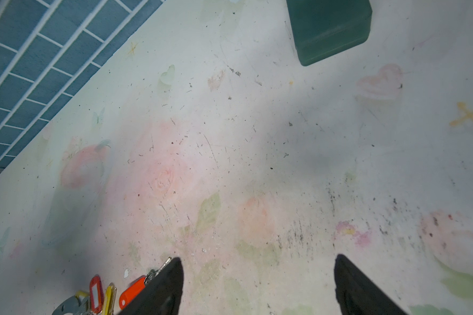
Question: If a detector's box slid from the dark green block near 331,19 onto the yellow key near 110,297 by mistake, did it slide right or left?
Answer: Left

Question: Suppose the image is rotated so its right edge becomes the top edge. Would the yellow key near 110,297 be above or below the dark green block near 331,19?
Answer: Below

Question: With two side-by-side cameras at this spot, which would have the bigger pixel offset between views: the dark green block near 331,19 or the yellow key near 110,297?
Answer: The dark green block

